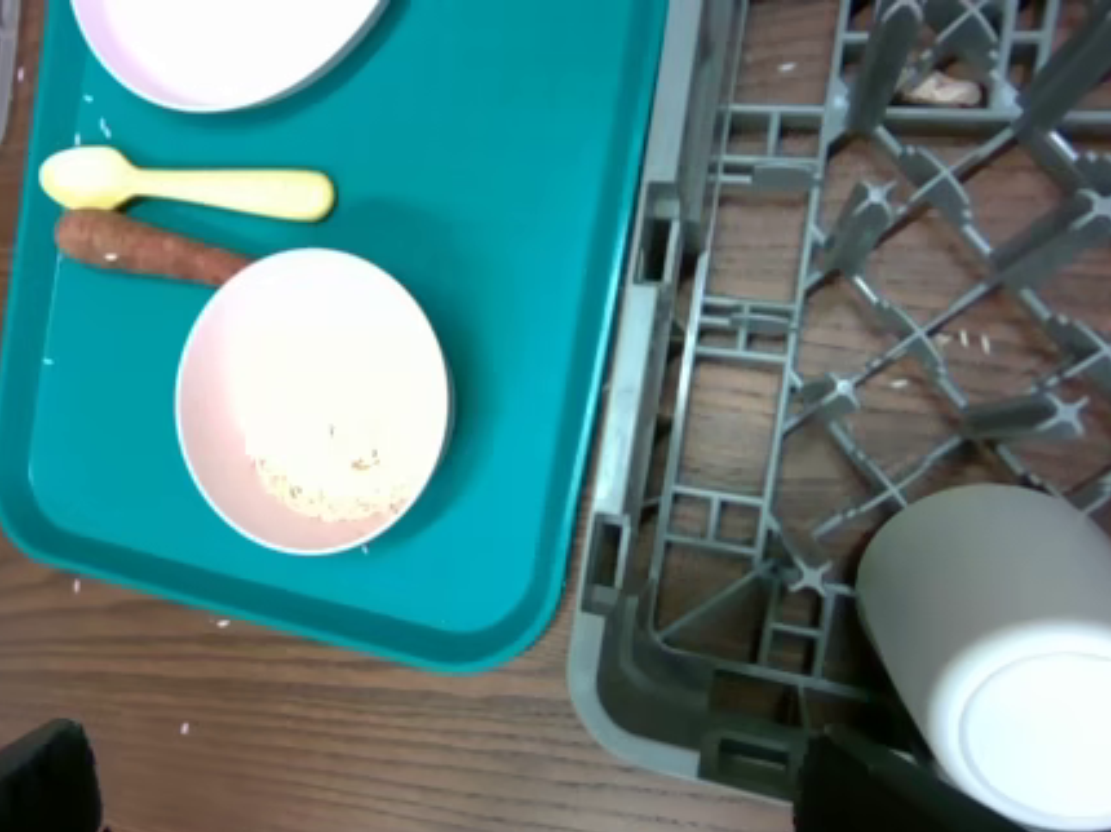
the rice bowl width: 11.3 centimeters.
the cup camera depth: 19.6 centimeters.
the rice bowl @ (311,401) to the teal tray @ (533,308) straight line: 10.3 centimeters.
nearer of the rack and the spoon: The rack.
